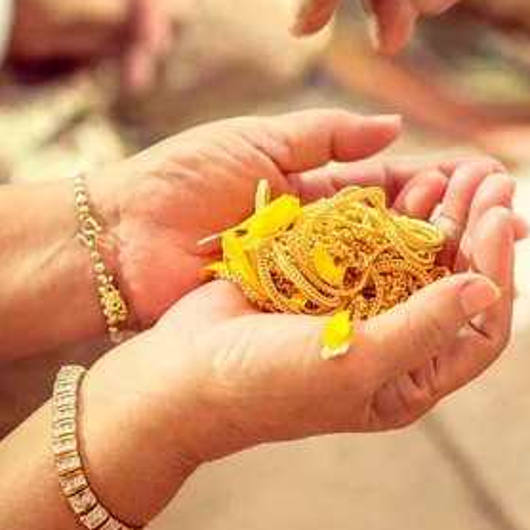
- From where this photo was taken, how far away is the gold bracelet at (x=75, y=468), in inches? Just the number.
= 23.1
